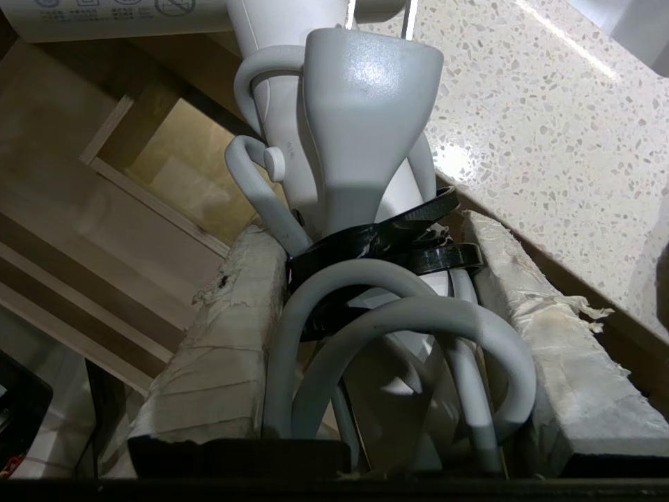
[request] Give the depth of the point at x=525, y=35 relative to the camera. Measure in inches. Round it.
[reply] Around 10in.
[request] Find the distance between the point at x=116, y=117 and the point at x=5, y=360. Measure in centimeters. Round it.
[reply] Around 46cm.
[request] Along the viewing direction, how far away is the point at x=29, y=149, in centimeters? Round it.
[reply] I'd estimate 75cm.
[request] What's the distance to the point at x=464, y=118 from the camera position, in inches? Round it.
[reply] Somewhere near 10in.
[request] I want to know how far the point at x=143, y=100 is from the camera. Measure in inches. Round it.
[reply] It's about 26in away.
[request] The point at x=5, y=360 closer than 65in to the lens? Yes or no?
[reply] yes
